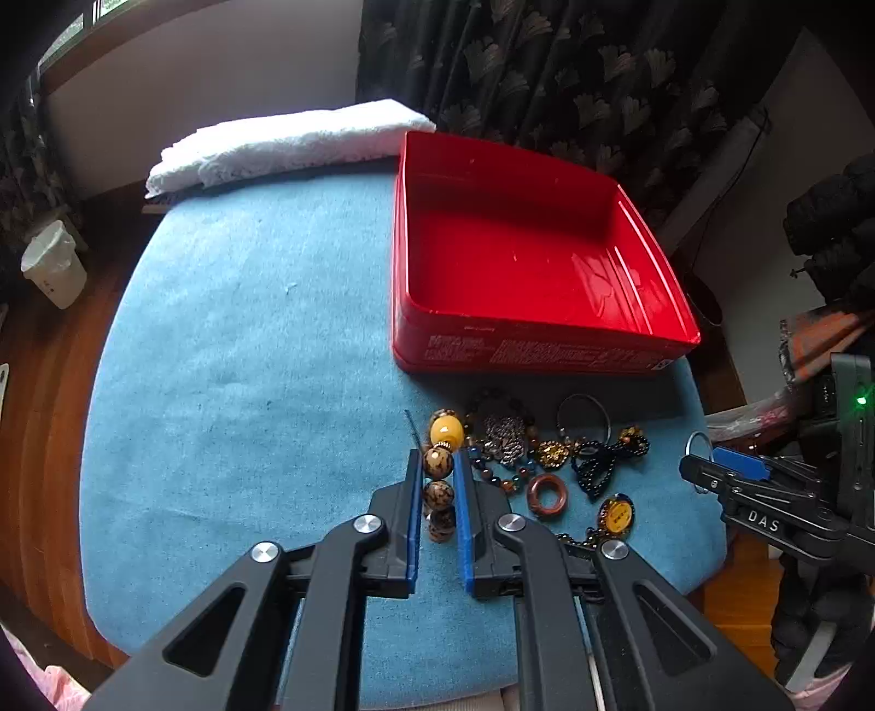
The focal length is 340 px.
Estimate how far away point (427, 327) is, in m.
0.18
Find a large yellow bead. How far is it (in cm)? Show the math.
Location: (444, 428)
Opposite edges: (432, 424), (463, 438)
Apparent size = sqrt((463 - 432)^2 + (438 - 424)^2) = 34 px
Real size ≈ 1.3 cm
Distance = focal length * real size / apparent size = 340 * 1.3 / 34 = 13.0 cm
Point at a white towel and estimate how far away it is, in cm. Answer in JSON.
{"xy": [241, 149], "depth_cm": 25.8}
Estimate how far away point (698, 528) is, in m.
0.21
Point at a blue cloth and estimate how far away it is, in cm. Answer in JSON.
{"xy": [250, 398], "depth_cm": 19.6}
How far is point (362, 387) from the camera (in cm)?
21.7
